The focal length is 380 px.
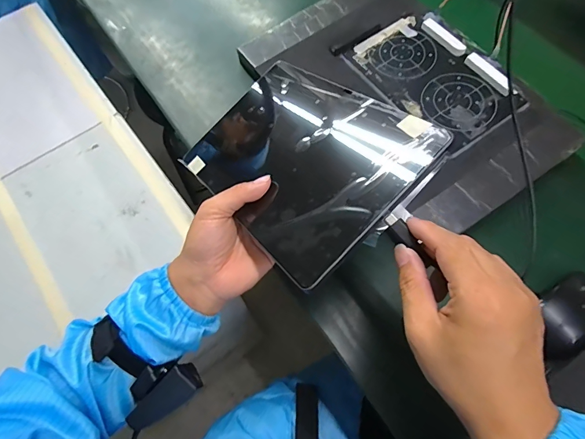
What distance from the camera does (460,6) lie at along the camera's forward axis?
2.140 ft

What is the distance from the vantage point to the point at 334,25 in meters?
0.546

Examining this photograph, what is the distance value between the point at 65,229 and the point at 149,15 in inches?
14.26

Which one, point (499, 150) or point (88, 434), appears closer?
point (88, 434)

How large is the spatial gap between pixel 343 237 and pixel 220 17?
18.52 inches

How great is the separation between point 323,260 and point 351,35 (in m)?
0.378

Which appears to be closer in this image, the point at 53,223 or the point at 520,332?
the point at 520,332

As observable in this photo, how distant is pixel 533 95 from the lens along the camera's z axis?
46.9cm

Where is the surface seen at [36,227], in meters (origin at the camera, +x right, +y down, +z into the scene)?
(-0.401, 0.012, 0.600)

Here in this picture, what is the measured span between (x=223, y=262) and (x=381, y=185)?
161 mm

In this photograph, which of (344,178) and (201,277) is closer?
(344,178)

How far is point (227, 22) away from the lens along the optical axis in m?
0.590

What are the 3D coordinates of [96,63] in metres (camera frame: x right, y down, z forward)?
(-0.629, -0.500, 1.227)

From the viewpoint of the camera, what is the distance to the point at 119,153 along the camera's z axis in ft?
2.116

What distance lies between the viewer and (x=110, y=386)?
1.204ft

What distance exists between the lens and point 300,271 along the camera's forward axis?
29.7 cm

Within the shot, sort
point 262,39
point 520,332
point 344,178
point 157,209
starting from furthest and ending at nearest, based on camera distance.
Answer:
point 157,209, point 262,39, point 344,178, point 520,332

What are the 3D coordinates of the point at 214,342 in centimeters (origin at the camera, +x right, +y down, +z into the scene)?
(-15.7, 24.7, 76.9)

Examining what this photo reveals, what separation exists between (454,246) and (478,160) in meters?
0.242

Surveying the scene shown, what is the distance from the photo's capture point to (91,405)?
356mm

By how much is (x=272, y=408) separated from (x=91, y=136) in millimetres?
537

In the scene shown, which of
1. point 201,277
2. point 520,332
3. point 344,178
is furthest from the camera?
point 201,277

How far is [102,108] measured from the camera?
70.0 centimetres
